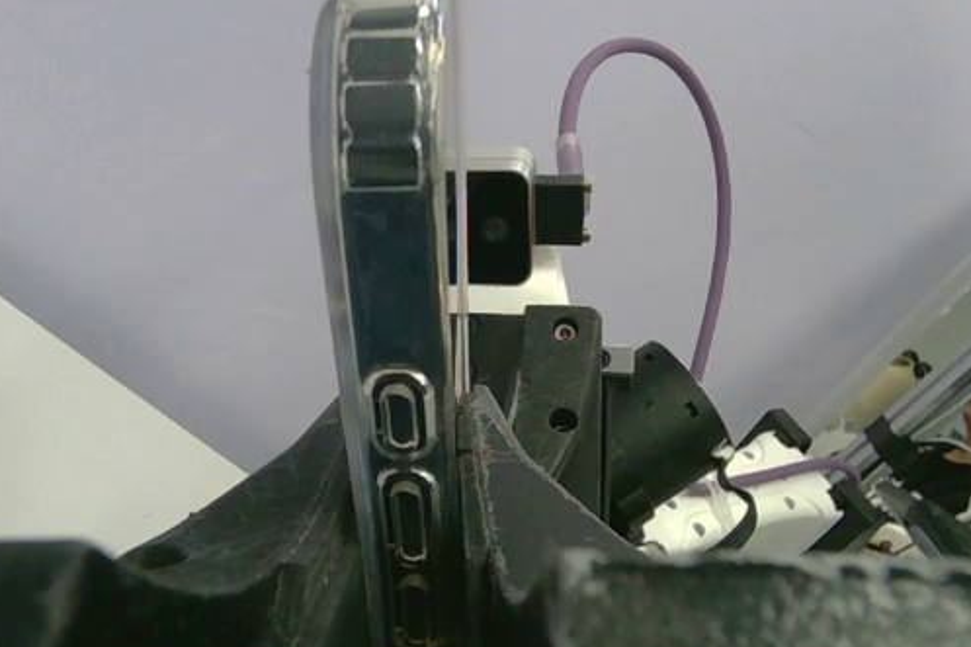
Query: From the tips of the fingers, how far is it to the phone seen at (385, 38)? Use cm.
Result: 8.6 cm.
